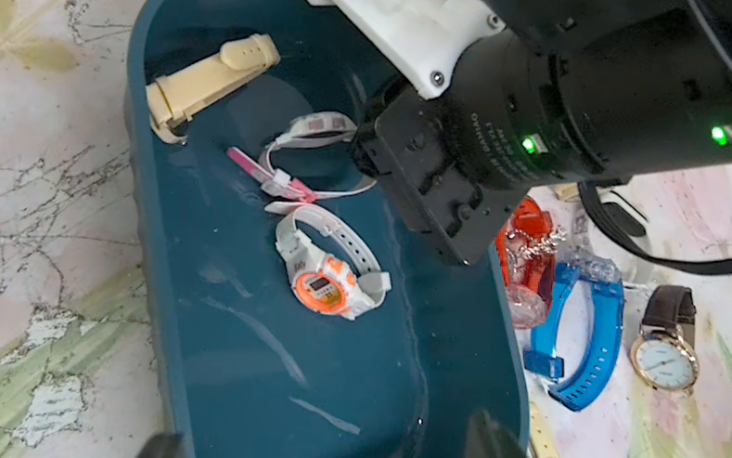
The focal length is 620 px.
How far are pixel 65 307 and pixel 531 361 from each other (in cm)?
26.4

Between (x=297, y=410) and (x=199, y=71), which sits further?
(x=297, y=410)

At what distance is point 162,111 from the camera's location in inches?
10.40

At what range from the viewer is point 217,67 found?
274mm

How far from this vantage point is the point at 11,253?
258 mm

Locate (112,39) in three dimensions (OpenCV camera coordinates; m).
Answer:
(-0.125, -0.087, 0.290)

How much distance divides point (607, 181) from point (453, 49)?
0.243ft

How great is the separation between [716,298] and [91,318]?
470mm

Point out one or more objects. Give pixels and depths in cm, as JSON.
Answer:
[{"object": "brown-strapped watch", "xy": [664, 358], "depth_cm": 44.3}, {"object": "beige watch", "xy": [212, 76], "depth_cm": 27.3}, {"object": "orange-faced watch", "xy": [322, 289], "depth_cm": 30.6}]

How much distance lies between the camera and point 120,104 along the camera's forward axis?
28.9cm

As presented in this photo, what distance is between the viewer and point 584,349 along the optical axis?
438 millimetres

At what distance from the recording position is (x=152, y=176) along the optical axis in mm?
229

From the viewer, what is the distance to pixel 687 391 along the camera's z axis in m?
0.489

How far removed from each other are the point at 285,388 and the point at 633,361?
261 mm

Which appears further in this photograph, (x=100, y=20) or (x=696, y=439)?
(x=696, y=439)

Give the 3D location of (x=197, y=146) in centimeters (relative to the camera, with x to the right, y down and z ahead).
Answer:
(-8.5, -3.9, 30.3)

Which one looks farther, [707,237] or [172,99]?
[707,237]

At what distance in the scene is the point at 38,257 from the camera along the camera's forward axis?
26.3 cm
